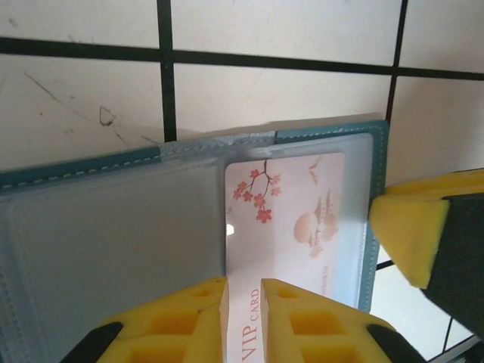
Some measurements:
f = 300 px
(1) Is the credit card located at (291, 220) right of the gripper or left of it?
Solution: right
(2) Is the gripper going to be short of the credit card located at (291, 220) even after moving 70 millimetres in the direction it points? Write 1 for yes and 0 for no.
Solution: 0
